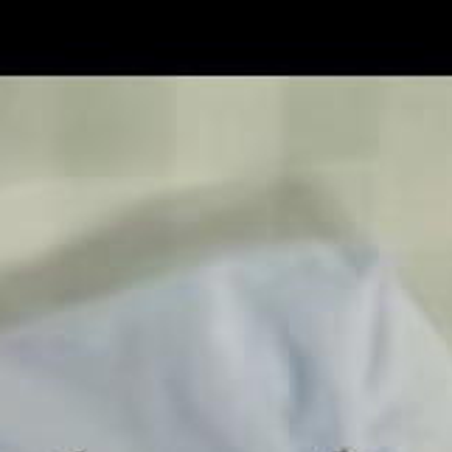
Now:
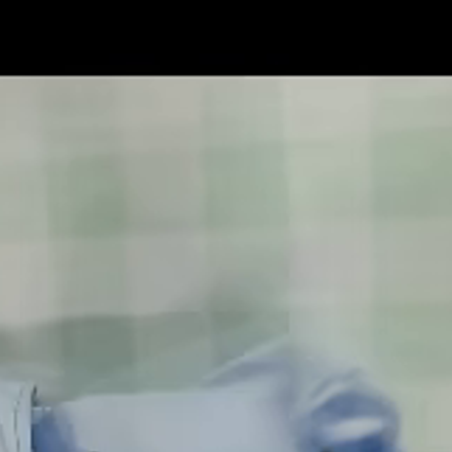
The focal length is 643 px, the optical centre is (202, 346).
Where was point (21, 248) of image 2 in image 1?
out of view
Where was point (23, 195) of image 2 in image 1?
out of view
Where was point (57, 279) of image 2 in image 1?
out of view
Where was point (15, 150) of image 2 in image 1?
out of view
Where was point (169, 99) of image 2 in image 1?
out of view
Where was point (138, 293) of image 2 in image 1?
out of view
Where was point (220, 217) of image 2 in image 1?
out of view
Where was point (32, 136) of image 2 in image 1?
out of view
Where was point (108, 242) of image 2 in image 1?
out of view
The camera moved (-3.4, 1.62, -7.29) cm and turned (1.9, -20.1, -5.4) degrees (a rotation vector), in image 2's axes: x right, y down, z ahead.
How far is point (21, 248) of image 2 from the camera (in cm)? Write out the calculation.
Same point in image 1: out of view, so can't triangulate
Estimated depth ≈ 33.7 cm
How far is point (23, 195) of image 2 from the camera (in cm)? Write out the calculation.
Same point in image 1: out of view, so can't triangulate
Estimated depth ≈ 33.1 cm
